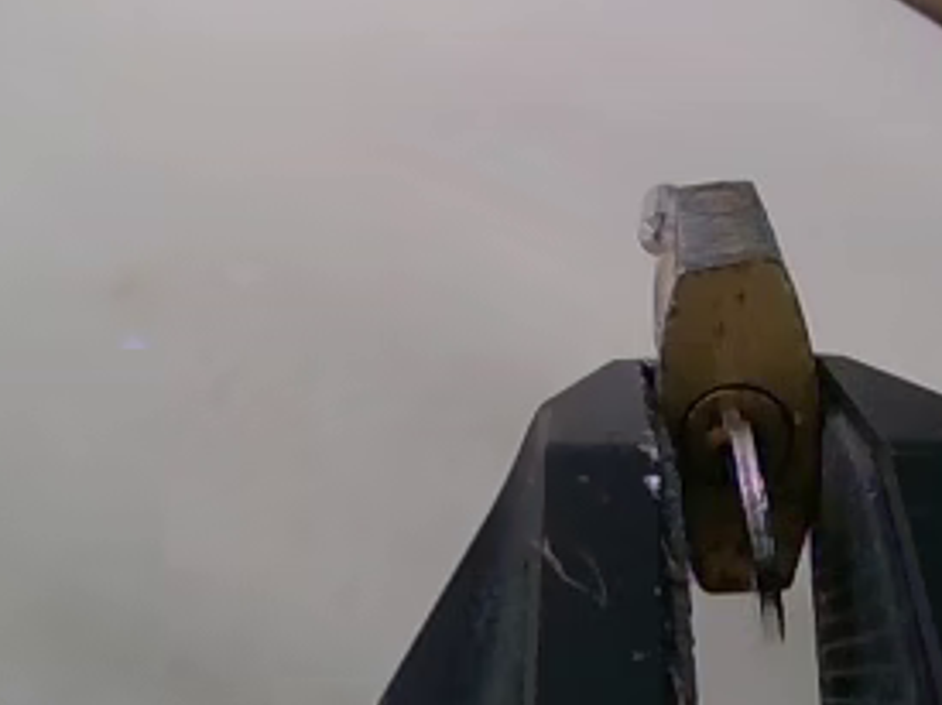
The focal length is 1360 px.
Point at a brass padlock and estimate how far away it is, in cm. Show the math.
Pixel: (734, 374)
Edge pixels: (659, 398), (816, 384)
Size in pixels = √((816 − 659)² + (398 − 384)²) = 158 px
Physical size ≈ 1.1 cm
Distance from the camera = focal length × physical size / size in pixels = 1360 × 1.1 / 158 = 9.5 cm
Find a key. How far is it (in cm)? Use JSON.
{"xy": [755, 511], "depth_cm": 9.0}
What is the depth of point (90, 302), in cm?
25.2
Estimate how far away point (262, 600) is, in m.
0.22
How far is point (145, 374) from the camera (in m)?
0.24
